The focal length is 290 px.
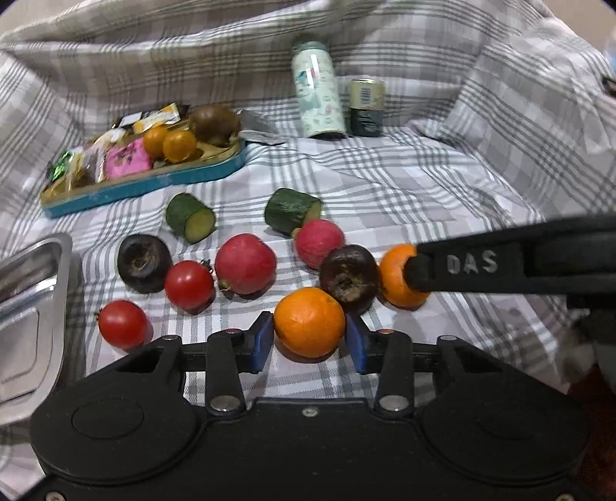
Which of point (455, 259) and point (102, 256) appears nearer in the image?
point (455, 259)

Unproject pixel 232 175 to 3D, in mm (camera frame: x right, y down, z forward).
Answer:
(-85, -81, 295)

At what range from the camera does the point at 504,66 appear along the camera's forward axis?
272 millimetres

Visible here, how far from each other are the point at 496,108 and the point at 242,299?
1.351ft

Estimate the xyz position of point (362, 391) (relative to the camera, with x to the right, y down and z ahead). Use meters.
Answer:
(0.028, 0.078, 0.144)

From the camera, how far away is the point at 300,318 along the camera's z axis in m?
0.133

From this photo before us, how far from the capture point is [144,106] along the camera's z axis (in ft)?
1.292

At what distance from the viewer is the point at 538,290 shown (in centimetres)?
6.2

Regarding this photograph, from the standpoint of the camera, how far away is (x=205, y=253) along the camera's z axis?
214 mm

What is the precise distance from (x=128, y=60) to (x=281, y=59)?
0.259 m

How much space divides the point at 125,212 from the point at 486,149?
493 mm

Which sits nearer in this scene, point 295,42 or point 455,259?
point 455,259

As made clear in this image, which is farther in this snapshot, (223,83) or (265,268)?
(223,83)

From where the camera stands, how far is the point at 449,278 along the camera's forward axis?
3.74 inches

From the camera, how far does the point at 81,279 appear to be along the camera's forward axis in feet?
0.632

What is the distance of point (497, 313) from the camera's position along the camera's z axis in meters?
0.180

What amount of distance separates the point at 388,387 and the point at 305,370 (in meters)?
0.096

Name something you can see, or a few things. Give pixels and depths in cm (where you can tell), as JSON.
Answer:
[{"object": "teal snack tray", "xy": [146, 185], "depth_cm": 27.7}, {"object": "steel tray", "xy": [27, 308]}]
